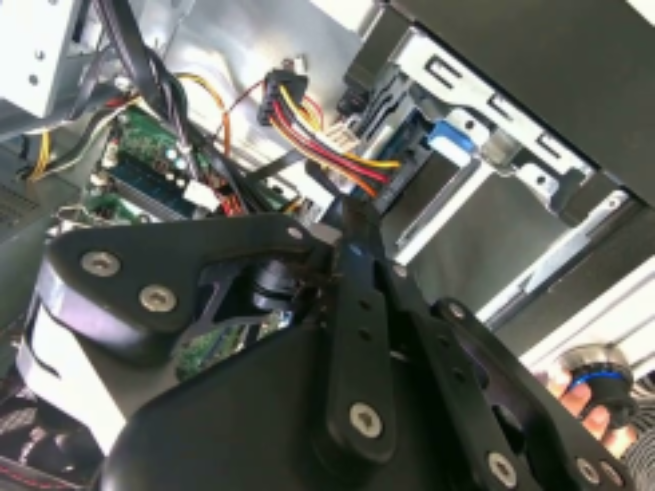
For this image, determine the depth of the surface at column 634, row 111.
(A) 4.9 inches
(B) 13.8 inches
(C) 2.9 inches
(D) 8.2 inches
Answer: A
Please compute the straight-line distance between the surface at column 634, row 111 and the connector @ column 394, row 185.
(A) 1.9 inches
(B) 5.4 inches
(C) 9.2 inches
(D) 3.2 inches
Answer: D
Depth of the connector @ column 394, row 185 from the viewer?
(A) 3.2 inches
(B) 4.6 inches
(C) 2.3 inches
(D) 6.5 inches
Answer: D
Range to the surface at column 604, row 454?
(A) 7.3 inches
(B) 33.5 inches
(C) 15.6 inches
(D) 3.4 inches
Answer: D
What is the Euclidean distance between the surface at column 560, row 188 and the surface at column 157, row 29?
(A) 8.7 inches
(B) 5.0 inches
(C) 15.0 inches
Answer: A
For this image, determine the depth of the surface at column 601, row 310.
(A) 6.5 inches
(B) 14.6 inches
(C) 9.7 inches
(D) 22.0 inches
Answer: B
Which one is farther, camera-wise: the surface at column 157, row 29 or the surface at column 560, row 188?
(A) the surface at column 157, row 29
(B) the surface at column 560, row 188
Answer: A
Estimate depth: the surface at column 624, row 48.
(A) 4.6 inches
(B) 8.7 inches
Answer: A
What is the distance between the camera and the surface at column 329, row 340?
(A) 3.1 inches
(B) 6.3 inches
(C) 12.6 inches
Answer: A
